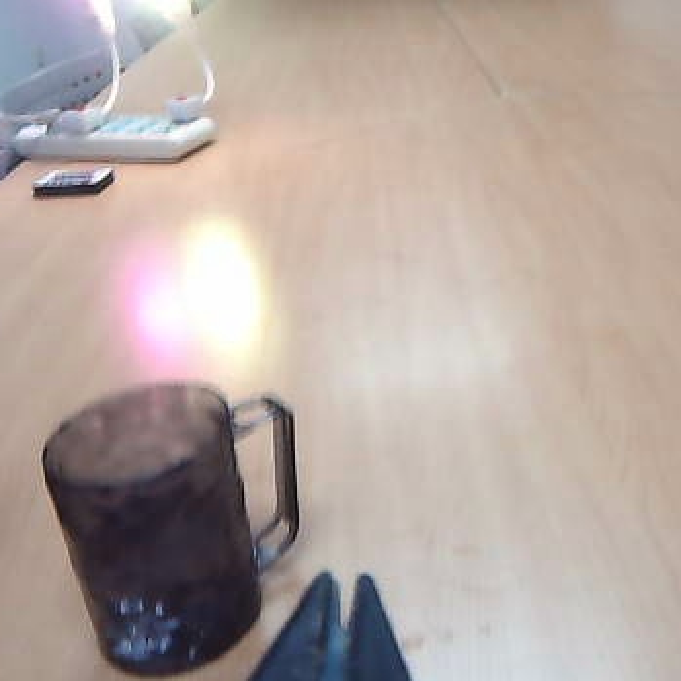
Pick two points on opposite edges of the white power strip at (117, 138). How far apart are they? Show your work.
Actual size ≈ 28.4 cm
Edges: (14, 138), (213, 138)
Size in pixels = 213 - 14 = 199 px
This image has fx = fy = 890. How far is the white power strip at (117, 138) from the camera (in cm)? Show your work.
Depth = focal length * actual size / size in pixels = 890 * 28.4 / 199 = 127.0 cm
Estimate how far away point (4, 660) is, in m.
0.394
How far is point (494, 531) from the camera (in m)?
0.435
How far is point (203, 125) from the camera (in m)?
1.244
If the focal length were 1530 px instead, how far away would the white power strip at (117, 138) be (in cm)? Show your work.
Depth = focal length * actual size / size in pixels = 1530 * 28.4 / 199 = 218.4 cm
